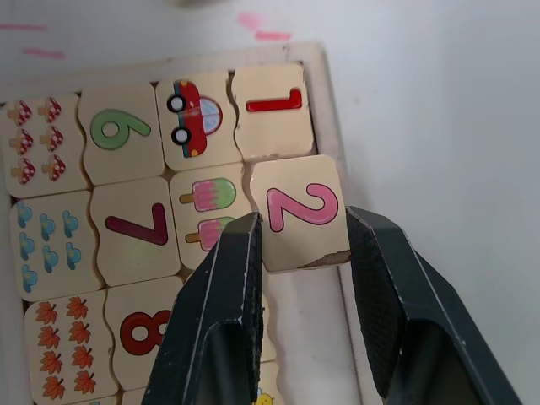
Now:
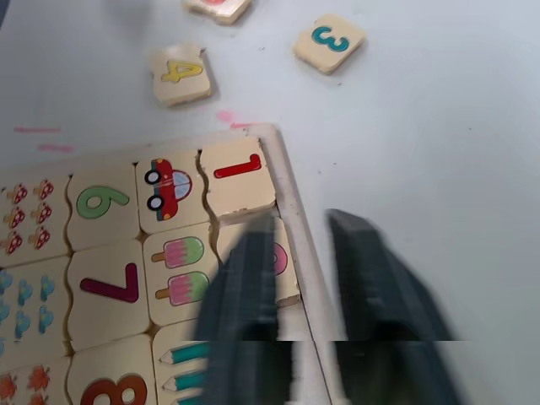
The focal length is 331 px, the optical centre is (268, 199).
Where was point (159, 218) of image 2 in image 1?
[185, 154]
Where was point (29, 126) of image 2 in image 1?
[16, 18]
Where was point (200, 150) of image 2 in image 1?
[232, 72]
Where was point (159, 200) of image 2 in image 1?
[184, 133]
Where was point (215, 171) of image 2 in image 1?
[248, 103]
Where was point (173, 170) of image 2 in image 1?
[200, 96]
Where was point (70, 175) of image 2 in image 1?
[78, 94]
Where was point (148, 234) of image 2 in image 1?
[174, 172]
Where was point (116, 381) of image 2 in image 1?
[151, 316]
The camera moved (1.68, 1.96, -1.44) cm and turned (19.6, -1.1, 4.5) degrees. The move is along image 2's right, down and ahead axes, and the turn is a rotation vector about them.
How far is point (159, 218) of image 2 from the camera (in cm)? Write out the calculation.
Same point in image 1: (185, 154)
Lens distortion: small
Without the rotation = (185, 154) rotated by (-19.6, 1.1, -4.5) degrees = (192, 275)
Parallax in y = 275 − 218 = 57 px
Pixels from centre = 275 − 199 = 76 px
Depth = (focal length × move down − pixels from centre × move ahead) ÷ parallax = (331 × 1.96 − 76 × (-1.44)) ÷ 57 = (648.76 − (-109.44)) ÷ 57 = 758.2 ÷ 57 = 13.3 cm
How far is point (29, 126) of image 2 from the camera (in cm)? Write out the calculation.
Same point in image 1: (16, 18)
Lens distortion: small
Without the rotation = (16, 18) rotated by (-19.6, 1.1, -4.5) degrees = (43, 164)
Parallax in y = 164 − 126 = 38 px
Pixels from centre = 164 − 199 = -35 px
Depth = (focal length × move down − pixels from centre × move ahead) ÷ parallax = (331 × 1.96 − (-35) × (-1.44)) ÷ 38 = (648.76 − 50.4) ÷ 38 = 598.36 ÷ 38 = 15.7 cm
